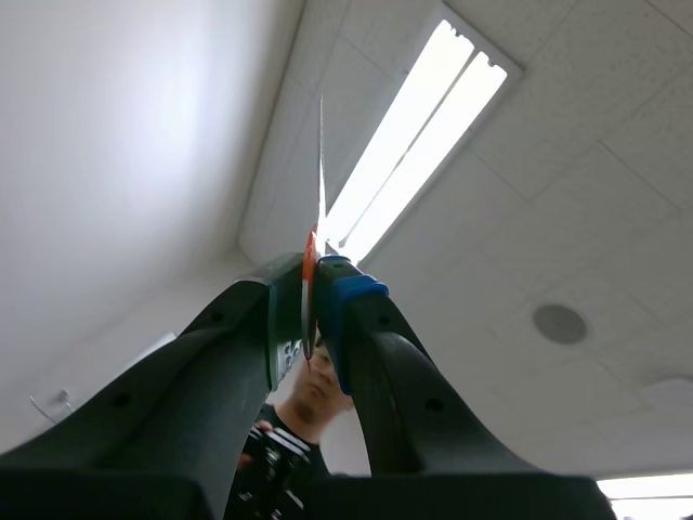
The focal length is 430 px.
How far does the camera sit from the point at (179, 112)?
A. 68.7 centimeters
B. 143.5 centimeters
B

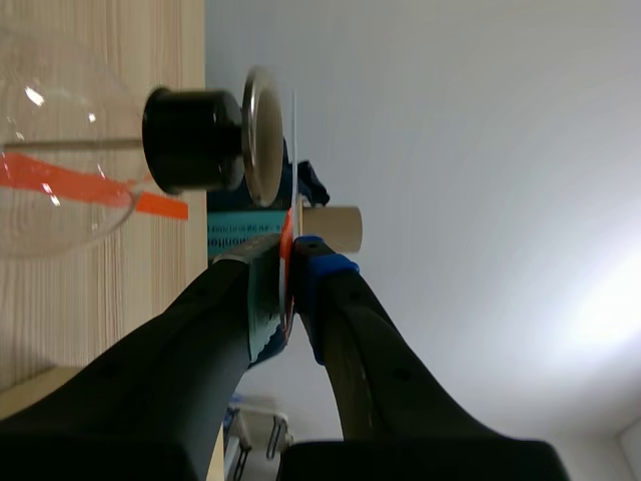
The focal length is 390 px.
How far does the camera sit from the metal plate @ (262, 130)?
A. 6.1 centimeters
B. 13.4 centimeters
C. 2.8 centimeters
B

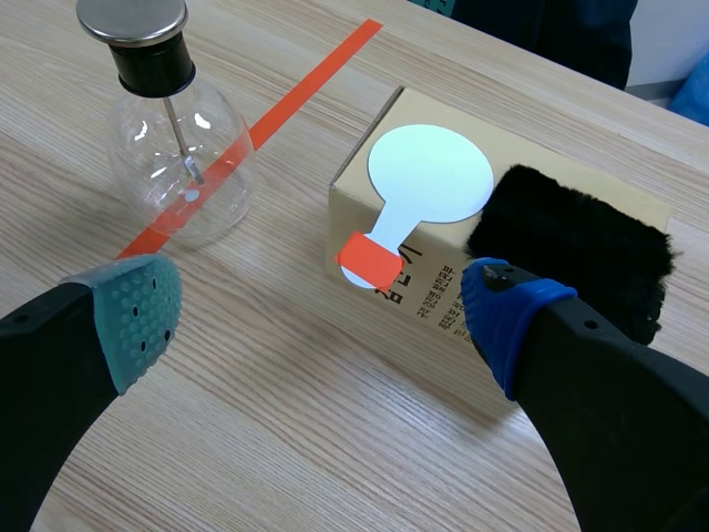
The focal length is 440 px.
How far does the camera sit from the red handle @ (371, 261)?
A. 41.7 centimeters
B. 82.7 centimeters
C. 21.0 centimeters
C

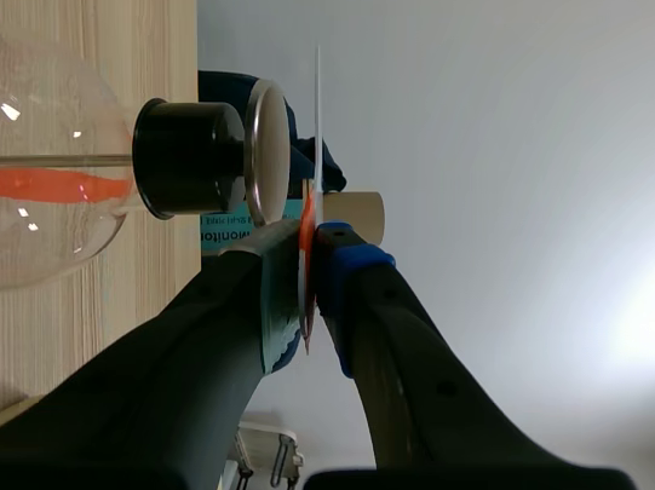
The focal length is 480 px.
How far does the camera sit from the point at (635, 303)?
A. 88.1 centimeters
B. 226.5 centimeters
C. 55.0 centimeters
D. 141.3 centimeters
D

